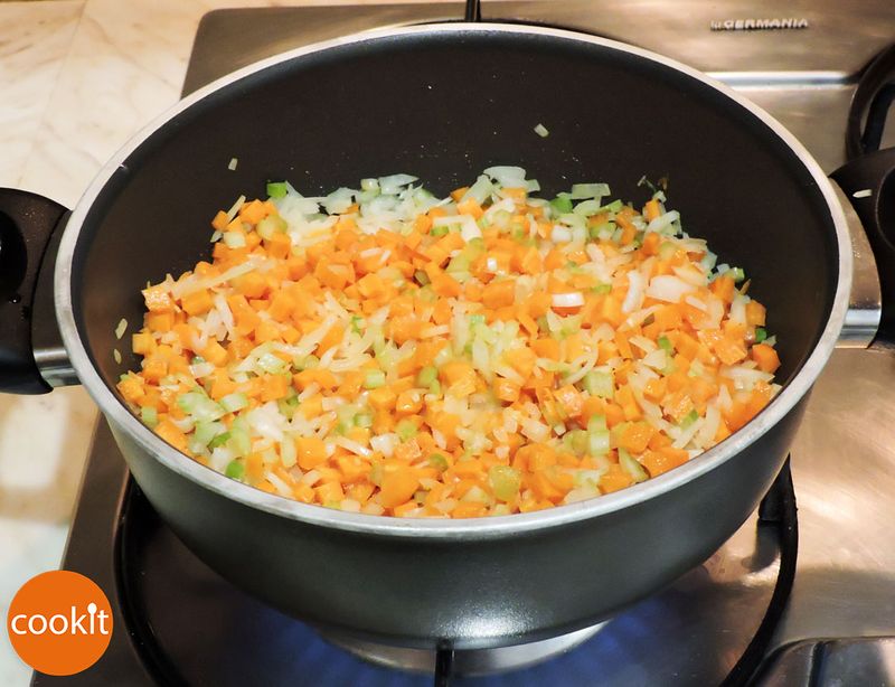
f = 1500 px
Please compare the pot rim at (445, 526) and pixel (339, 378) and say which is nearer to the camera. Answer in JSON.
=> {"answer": "pot rim at (445, 526)"}
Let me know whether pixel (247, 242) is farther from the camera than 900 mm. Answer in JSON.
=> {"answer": false}
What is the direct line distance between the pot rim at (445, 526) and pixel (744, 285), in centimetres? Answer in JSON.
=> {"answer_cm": 22.9}
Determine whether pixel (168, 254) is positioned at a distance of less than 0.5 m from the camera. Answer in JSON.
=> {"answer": false}
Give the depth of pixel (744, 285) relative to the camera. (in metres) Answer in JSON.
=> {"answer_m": 0.627}
